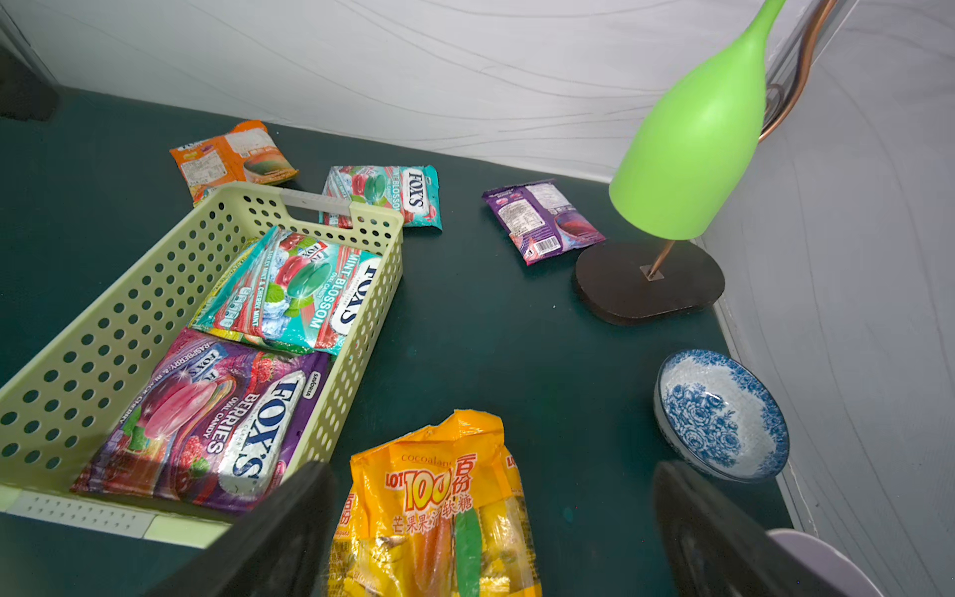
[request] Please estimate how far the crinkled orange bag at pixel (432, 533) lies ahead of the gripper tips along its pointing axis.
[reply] 7.6 centimeters
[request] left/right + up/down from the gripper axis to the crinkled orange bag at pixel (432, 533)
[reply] 3.9 centimeters left, then 15.8 centimeters down
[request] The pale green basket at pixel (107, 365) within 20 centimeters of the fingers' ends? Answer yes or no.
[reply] no
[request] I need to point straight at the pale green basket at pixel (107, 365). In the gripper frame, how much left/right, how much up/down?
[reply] 32.3 centimeters left, then 9.0 centimeters down
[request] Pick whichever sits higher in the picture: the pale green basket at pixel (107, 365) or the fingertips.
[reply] the pale green basket at pixel (107, 365)
